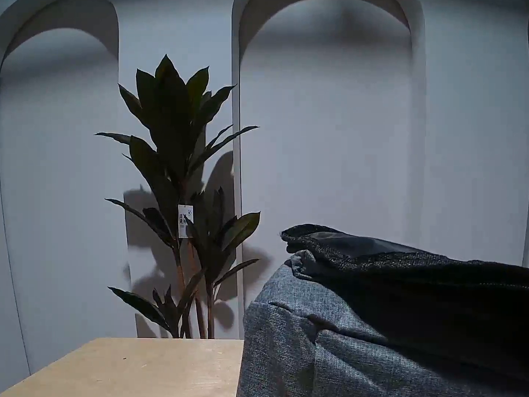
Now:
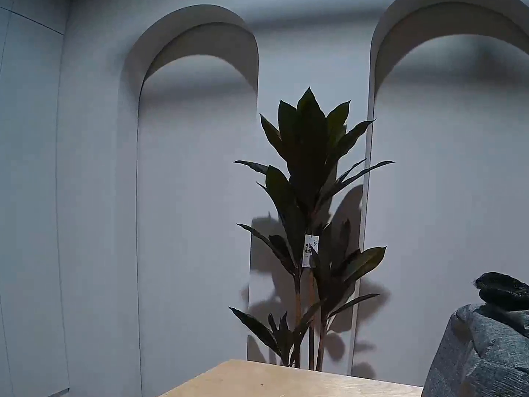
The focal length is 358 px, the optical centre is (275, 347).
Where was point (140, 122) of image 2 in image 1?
[0, 101]
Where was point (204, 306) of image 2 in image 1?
[85, 289]
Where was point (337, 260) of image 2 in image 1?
[215, 229]
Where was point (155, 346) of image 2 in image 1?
[39, 338]
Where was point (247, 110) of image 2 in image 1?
[109, 80]
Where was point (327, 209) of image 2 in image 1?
[200, 178]
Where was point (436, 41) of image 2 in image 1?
[300, 4]
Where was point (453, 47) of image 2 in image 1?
[317, 10]
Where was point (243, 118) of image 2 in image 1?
[105, 89]
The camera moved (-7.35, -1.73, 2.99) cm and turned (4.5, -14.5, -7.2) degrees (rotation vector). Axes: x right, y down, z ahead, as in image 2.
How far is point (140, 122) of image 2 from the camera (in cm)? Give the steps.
In image 1: (0, 101)
Lens distortion: too large to triangulate
Depth: about 188.3 cm
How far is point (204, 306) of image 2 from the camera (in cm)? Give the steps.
In image 1: (85, 289)
Lens distortion: too large to triangulate
Depth: about 200.5 cm
